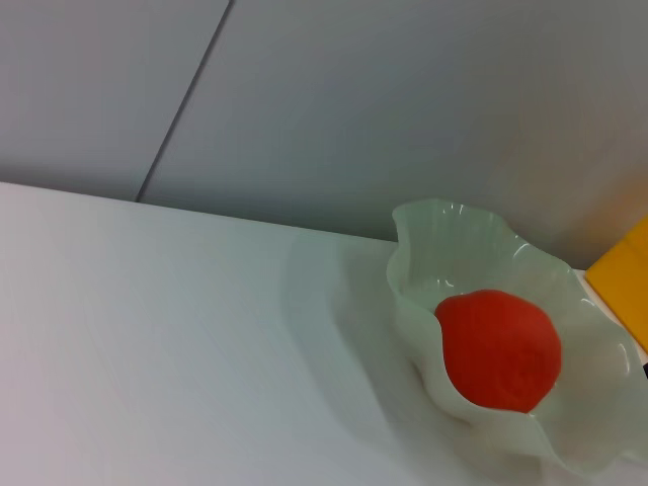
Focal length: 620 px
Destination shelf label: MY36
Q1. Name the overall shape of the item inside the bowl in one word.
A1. Round

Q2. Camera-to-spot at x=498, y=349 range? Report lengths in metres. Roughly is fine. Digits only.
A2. 0.37

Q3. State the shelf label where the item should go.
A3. The item should go to the shelf labelled MY36.

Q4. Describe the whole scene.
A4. A pale, glossy bowl with a wavy edge sits on a white surface and holds a rounded red object. Behind it is a plain grey panel with a dark seam, and part of a yellow-orange item shows at the right edge.

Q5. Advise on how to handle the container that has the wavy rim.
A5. Grip it gently and keep it level, as it may be breakable and its contents could roll out.

